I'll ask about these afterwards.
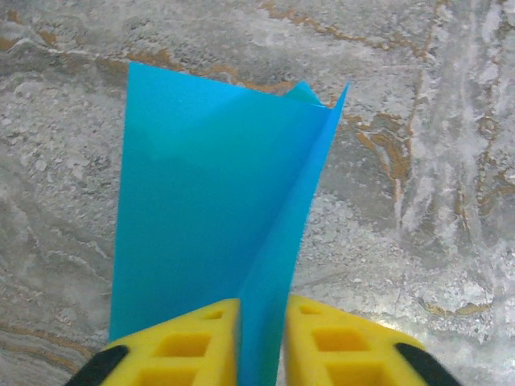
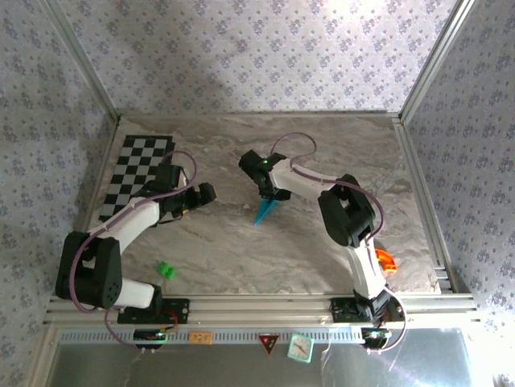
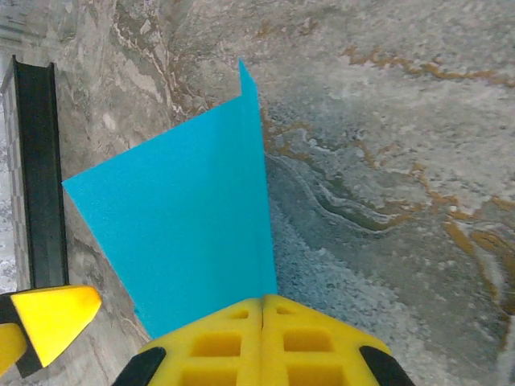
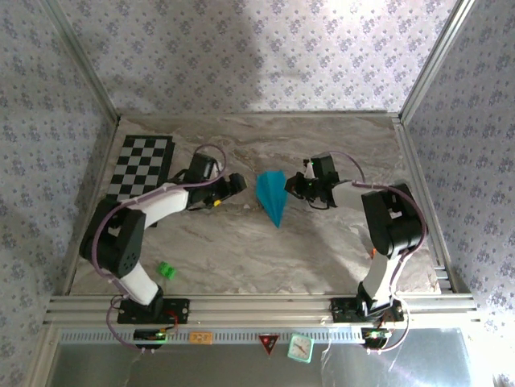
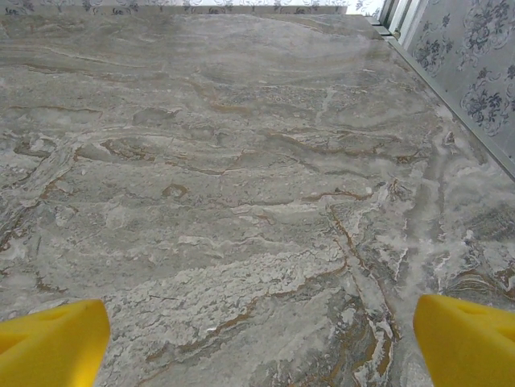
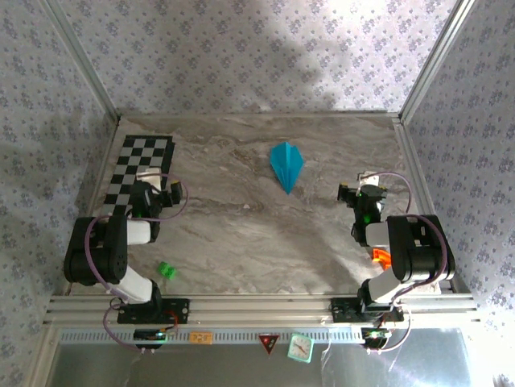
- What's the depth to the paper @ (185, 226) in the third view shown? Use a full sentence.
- The distance between the camera and the paper @ (185, 226) in the third view shown comes out to 12.7 centimeters.
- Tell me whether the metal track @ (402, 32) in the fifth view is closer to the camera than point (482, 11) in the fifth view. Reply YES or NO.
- NO
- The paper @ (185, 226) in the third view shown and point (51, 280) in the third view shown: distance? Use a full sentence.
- The 3D distance between the paper @ (185, 226) in the third view shown and point (51, 280) in the third view shown comes to 40.0 centimeters.
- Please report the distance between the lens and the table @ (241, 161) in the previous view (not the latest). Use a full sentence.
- The table @ (241, 161) in the previous view (not the latest) has a depth from the camera of 21.5 centimeters.
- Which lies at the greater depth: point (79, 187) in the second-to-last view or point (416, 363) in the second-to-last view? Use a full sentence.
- Between point (416, 363) in the second-to-last view and point (79, 187) in the second-to-last view, the one that lies farther from the camera is point (79, 187) in the second-to-last view.
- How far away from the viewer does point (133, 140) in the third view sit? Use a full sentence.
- The camera is separated from point (133, 140) in the third view by 24.4 centimeters.
